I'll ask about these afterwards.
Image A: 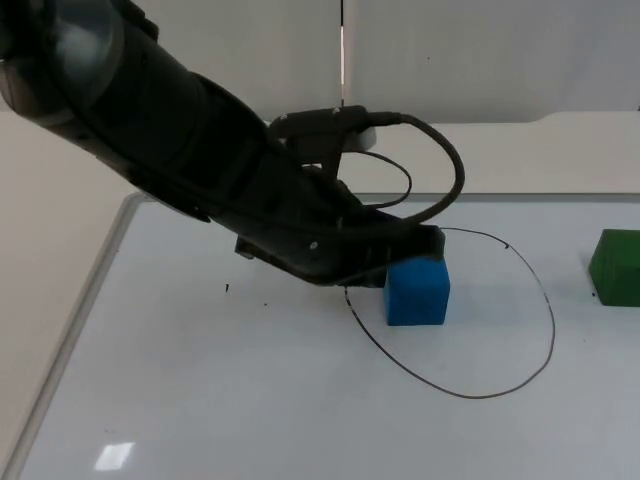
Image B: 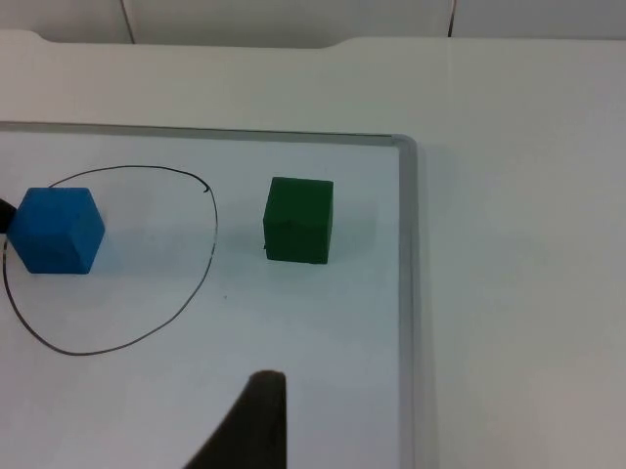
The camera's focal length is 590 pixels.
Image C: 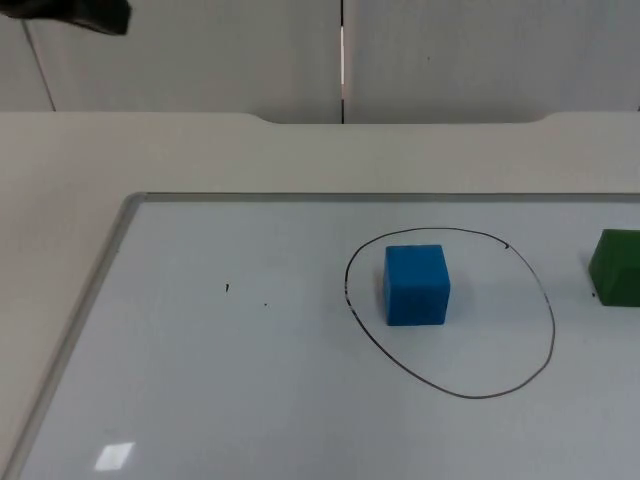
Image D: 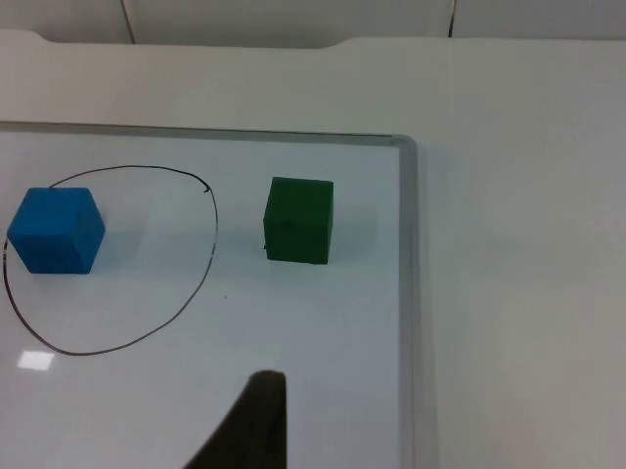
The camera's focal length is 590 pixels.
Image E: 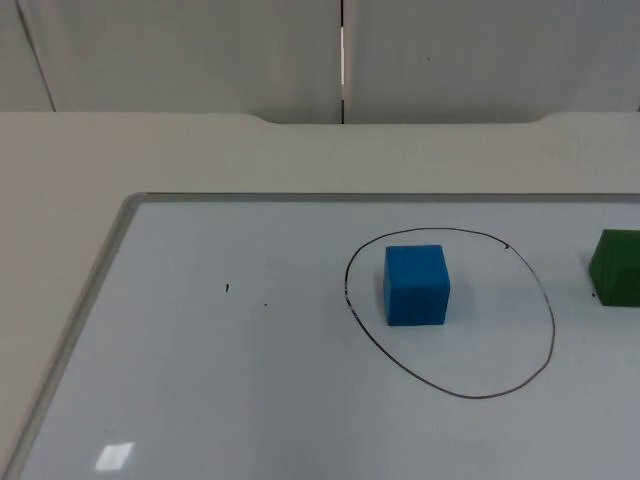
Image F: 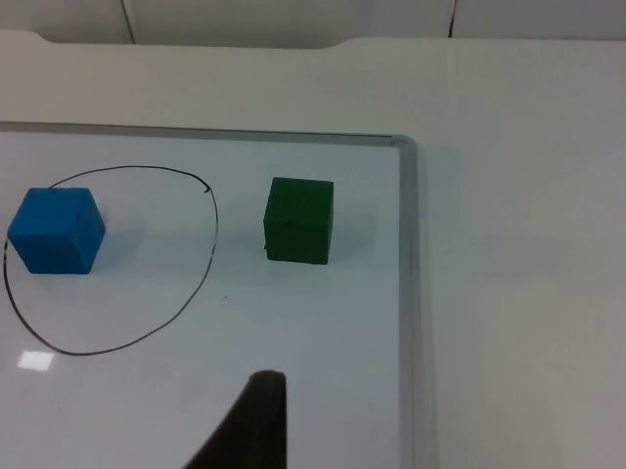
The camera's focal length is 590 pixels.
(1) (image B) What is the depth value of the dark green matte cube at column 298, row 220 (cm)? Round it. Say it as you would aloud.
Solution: forty-five centimetres
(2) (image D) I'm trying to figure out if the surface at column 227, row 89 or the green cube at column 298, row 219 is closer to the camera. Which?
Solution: the green cube at column 298, row 219
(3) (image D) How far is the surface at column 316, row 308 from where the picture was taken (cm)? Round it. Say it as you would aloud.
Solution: forty-six centimetres
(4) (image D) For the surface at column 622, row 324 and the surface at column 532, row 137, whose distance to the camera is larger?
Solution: the surface at column 532, row 137
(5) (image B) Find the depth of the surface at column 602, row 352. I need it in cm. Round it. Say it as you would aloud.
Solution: forty-three centimetres
